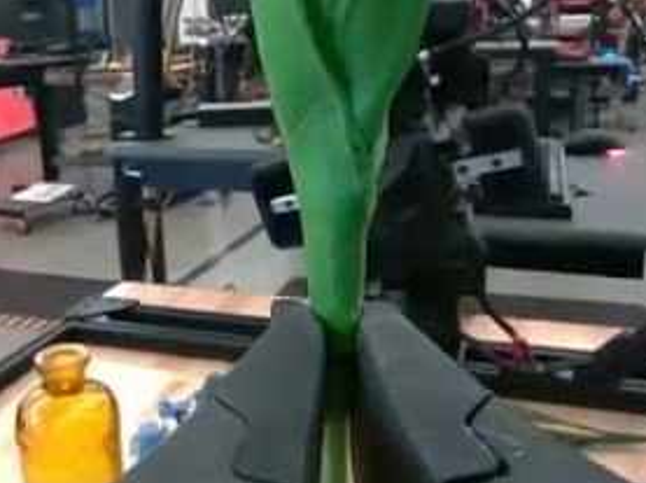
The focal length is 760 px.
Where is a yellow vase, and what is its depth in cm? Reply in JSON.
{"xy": [68, 425], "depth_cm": 45.2}
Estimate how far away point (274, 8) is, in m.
0.10
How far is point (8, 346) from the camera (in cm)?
286.1
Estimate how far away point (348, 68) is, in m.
0.10
